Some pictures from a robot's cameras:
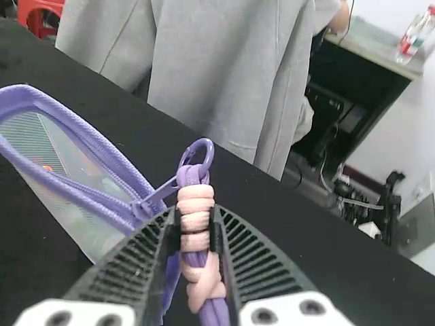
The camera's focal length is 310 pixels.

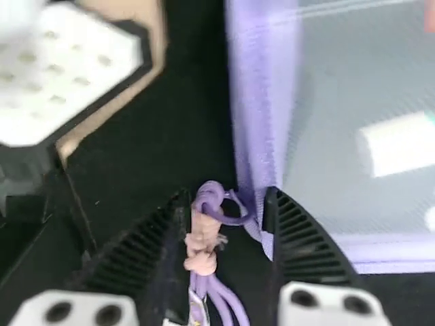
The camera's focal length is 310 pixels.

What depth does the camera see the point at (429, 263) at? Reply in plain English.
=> In this image, the depth of the point at (429, 263) is roughly 163 mm.
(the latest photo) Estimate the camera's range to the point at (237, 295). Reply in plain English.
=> Seen from the camera, the point at (237, 295) lies at a depth of 184 mm.
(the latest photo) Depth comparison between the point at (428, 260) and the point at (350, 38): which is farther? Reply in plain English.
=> Of the pair the point at (428, 260) and the point at (350, 38), the one farther out is the point at (428, 260).
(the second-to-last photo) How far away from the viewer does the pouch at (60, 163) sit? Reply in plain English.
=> The estimated depth of the pouch at (60, 163) from the camera is 184 mm.
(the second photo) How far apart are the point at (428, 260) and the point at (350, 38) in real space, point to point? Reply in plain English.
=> From the point at (428, 260) to the point at (350, 38) it is 127 mm.
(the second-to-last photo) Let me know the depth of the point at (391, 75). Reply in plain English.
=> Looking through the camera, the point at (391, 75) is about 1350 mm away.
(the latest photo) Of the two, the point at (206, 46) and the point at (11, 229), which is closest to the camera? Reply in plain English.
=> Of the point at (11, 229) and the point at (206, 46), the one nearer the lens is the point at (206, 46).
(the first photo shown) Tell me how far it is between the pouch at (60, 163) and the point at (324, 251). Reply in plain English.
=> The direct distance between the pouch at (60, 163) and the point at (324, 251) works out to 334 mm.
